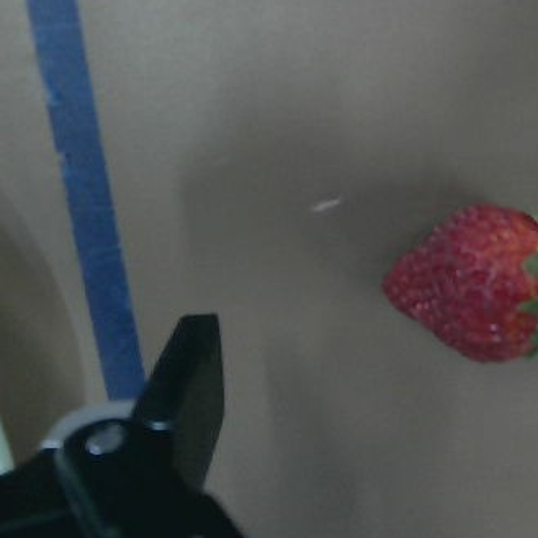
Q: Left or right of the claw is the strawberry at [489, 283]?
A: right
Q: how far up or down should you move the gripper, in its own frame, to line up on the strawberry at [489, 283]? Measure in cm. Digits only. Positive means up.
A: 1.8
